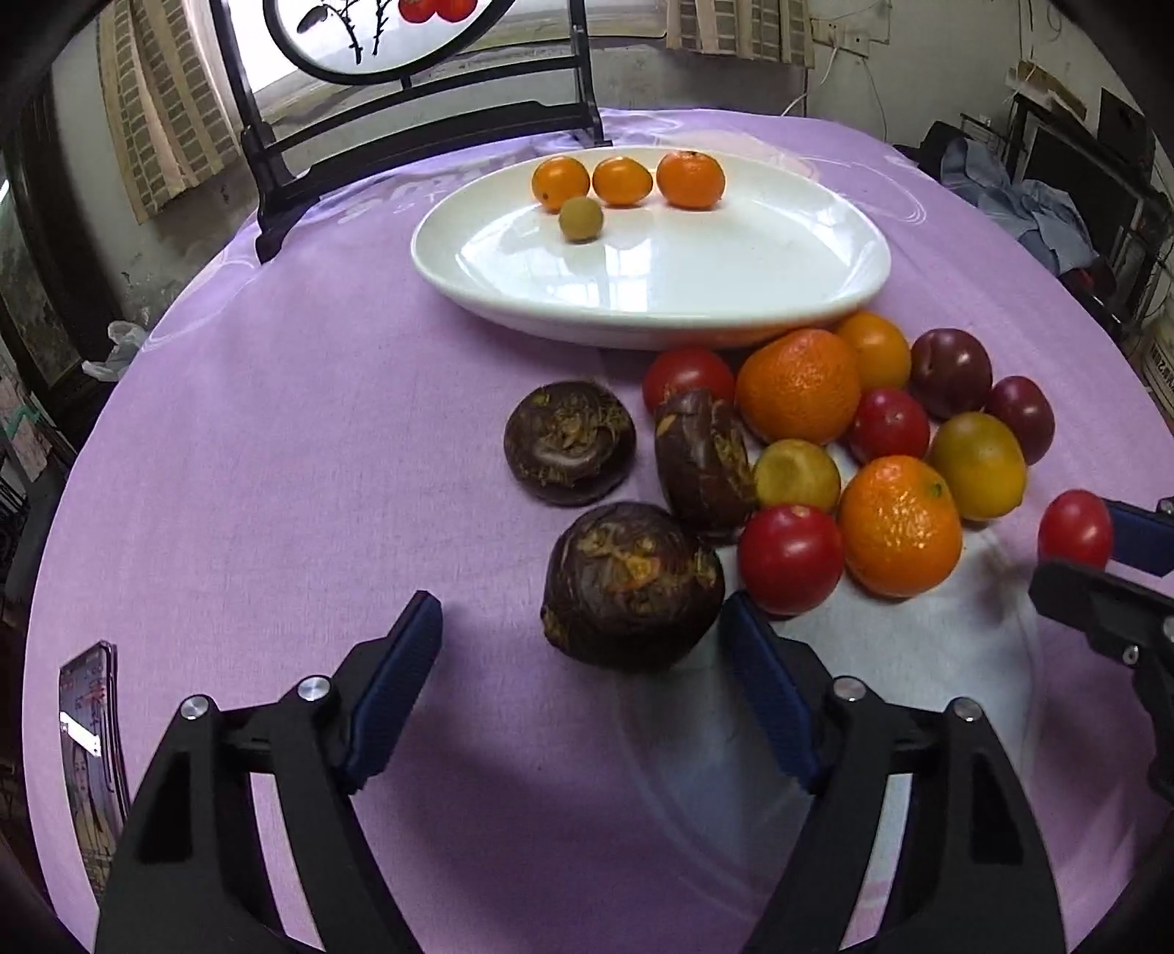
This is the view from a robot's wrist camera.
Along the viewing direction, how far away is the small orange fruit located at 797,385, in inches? Approximately 4.9 inches
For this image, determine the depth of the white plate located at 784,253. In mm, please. Approximately 213 millimetres
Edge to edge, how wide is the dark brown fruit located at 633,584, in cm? Approximately 4.4 centimetres
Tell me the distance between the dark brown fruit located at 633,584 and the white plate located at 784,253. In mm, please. Approximately 215 millimetres
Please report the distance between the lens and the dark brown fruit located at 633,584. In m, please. Approximately 0.103 metres
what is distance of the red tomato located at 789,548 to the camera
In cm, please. Approximately 10.1 centimetres
